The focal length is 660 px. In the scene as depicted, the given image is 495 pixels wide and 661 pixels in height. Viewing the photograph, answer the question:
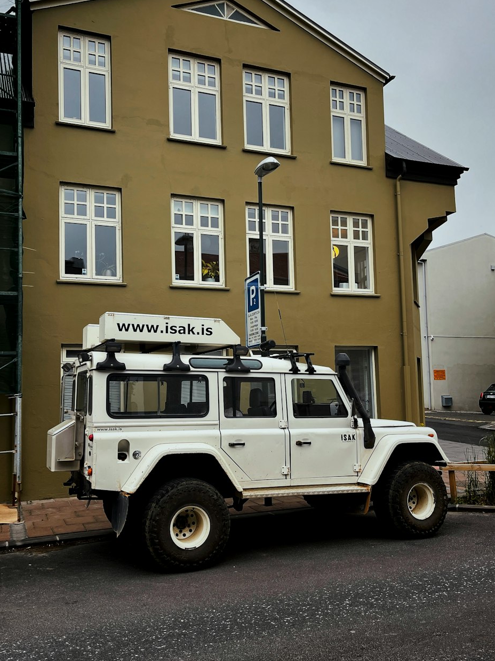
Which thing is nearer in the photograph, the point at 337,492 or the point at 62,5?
the point at 337,492

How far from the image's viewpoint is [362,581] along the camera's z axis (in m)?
6.52

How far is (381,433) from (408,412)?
7173mm

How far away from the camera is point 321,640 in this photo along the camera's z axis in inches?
196

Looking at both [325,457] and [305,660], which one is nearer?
[305,660]

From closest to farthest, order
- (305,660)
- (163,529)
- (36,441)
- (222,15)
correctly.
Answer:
(305,660)
(163,529)
(36,441)
(222,15)

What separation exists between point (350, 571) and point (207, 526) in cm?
155

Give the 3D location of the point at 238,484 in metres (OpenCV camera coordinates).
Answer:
(-0.10, 1.70, 7.35)

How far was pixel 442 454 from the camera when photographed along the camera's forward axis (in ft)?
28.5

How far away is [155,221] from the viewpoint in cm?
1304

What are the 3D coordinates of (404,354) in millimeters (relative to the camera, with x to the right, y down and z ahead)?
(3596, 556, 15339)

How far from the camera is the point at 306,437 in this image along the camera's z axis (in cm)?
783

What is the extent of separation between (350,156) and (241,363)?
30.4 ft

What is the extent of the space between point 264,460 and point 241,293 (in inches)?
259

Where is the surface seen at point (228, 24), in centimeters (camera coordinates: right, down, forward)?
(-42, -660, 1424)

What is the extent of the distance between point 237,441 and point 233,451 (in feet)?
0.38

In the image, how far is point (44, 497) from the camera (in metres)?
11.6

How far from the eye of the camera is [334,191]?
15.0 metres

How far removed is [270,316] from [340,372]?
5.73 metres

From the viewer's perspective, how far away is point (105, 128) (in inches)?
501

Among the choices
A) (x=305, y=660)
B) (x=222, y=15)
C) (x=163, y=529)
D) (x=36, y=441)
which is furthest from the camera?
(x=222, y=15)

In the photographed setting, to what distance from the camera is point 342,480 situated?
796 cm

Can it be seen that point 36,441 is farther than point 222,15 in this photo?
No
